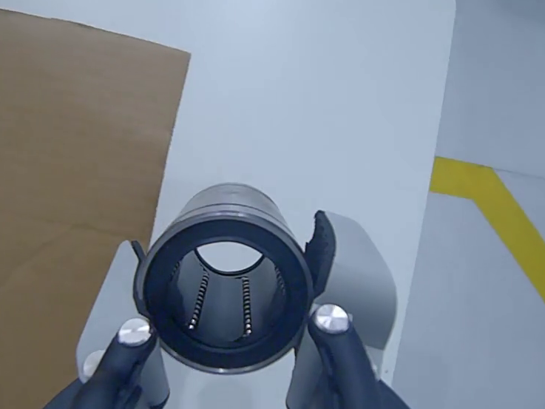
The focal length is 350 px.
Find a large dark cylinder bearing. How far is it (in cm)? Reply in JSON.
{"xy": [237, 318], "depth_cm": 11.9}
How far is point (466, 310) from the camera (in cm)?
90.6
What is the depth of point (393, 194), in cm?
33.4
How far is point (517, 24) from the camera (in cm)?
97.7
